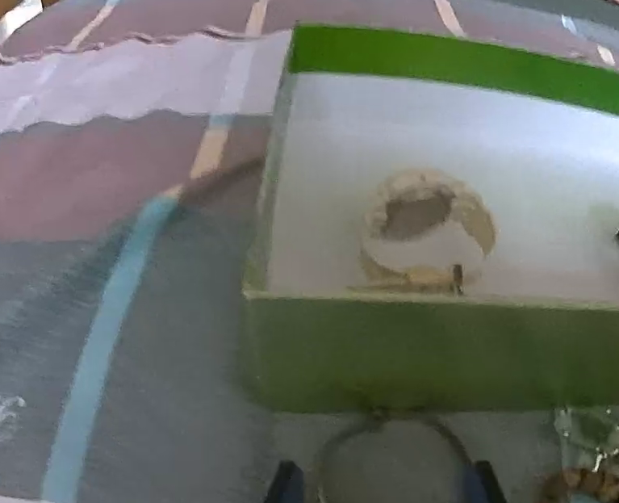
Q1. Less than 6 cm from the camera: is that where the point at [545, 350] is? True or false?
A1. False

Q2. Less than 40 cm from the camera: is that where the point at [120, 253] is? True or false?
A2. True

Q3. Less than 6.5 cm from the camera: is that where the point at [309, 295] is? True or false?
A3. False

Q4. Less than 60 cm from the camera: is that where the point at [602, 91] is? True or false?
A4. True

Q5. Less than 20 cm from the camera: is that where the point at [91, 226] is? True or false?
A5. False

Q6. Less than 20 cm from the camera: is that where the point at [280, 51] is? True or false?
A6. False

